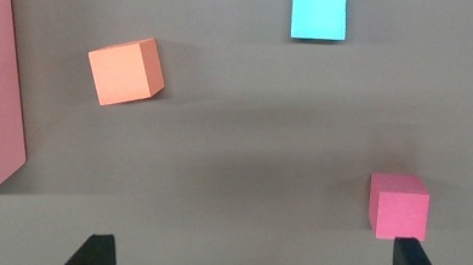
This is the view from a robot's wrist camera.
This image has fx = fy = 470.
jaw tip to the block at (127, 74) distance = 392 millimeters
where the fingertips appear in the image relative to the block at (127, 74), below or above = below
